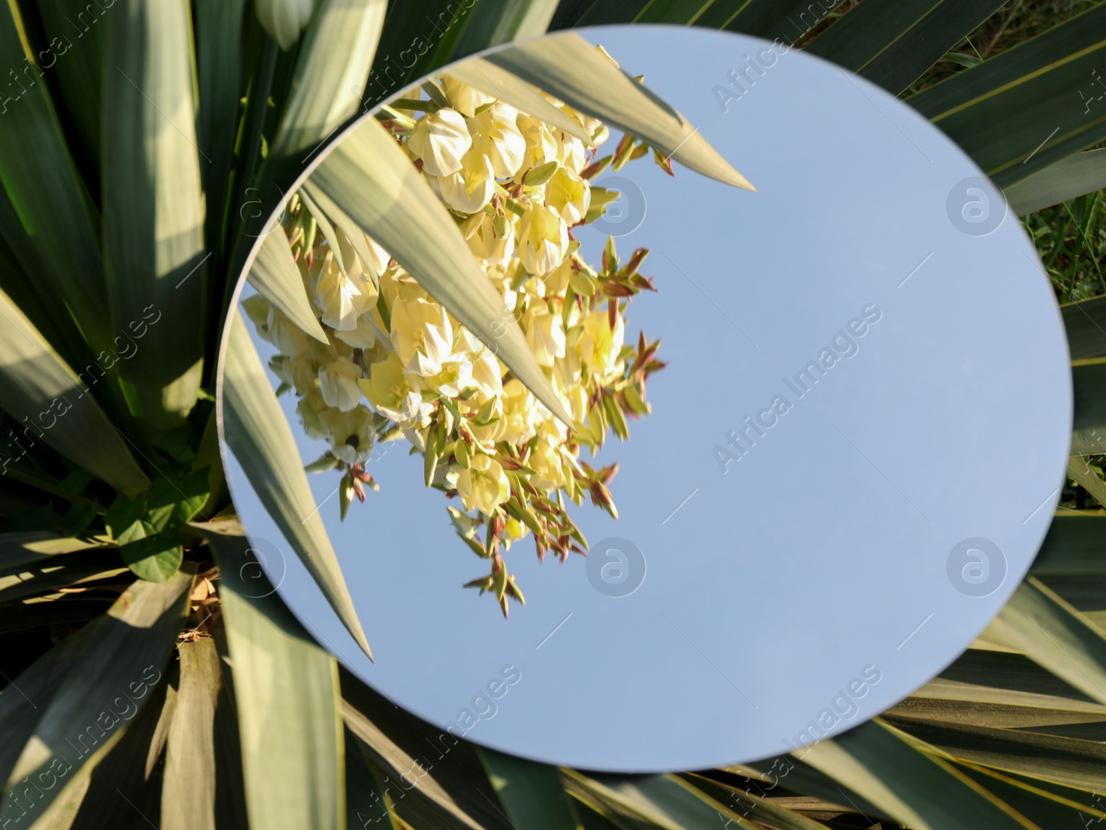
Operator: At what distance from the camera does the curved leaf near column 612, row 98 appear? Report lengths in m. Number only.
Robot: 0.512
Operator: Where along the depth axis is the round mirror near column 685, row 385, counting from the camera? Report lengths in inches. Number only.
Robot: 22.0
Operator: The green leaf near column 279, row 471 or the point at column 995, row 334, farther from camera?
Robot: point at column 995, row 334
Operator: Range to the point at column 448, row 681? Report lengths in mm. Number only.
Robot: 563
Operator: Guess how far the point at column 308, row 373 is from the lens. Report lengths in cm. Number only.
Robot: 54.5
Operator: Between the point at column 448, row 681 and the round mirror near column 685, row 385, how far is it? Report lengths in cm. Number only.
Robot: 20.3
